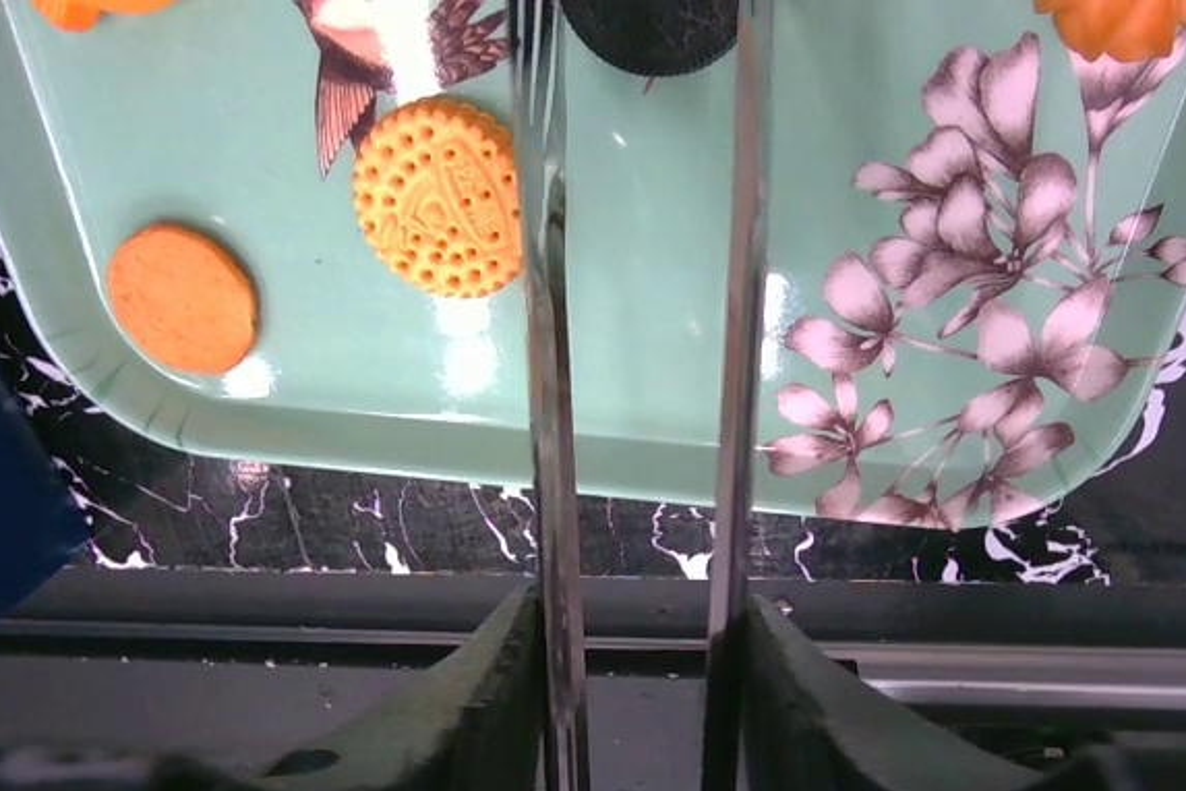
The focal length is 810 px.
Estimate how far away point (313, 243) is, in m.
0.222
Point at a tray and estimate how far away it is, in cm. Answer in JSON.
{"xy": [946, 394], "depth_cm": 23.0}
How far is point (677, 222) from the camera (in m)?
0.210
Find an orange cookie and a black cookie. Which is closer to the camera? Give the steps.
Orange cookie: at (435, 174), depth ≈ 19.8 cm
Black cookie: at (638, 36), depth ≈ 17.7 cm
Comparison: 17.7 < 19.8
Closer: black cookie
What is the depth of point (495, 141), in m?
0.194
